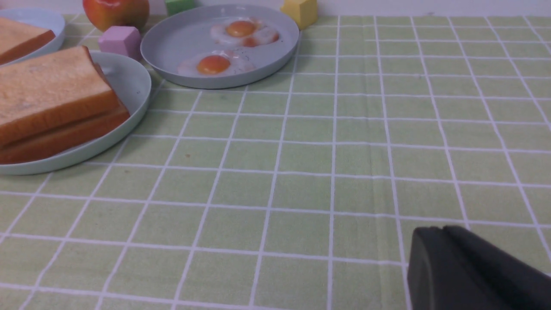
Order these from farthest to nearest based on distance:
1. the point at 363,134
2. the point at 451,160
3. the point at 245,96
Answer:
the point at 245,96, the point at 363,134, the point at 451,160

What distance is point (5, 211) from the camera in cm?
30.8

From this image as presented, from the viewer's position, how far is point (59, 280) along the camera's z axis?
0.859 feet

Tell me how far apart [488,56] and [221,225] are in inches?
14.19

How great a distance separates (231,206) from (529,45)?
403mm

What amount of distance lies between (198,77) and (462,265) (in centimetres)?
35.9

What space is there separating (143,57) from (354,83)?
0.233 metres

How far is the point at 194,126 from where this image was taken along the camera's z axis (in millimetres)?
377

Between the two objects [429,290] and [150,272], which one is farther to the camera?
[150,272]

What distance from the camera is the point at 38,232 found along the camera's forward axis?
29.2cm

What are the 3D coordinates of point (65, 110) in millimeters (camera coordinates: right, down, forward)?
(-185, -44, 333)

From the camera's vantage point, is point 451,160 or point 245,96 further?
point 245,96

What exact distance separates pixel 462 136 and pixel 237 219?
213mm

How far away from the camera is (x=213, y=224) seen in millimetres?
291

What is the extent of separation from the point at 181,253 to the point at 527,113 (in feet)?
1.093

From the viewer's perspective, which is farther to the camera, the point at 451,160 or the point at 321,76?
the point at 321,76

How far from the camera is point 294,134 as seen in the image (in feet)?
1.184

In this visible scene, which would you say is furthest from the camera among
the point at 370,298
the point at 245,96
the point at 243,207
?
the point at 245,96

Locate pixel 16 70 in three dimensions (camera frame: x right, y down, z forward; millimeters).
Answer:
(-259, -89, 379)

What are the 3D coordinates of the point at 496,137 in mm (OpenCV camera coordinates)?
(188, -21, 346)

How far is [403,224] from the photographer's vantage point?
28.4 centimetres

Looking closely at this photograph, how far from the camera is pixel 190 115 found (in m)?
0.390

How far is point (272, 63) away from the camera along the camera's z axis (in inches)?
16.53
